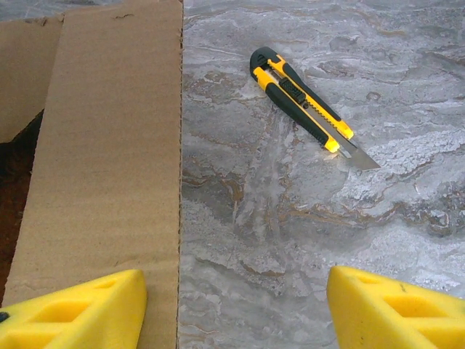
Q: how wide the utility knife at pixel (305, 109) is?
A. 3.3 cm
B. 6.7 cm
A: A
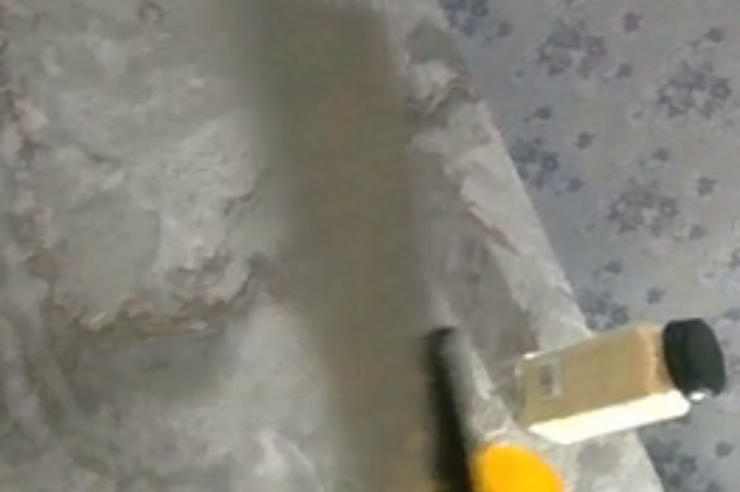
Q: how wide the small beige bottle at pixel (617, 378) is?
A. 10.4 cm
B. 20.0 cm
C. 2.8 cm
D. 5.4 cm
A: D
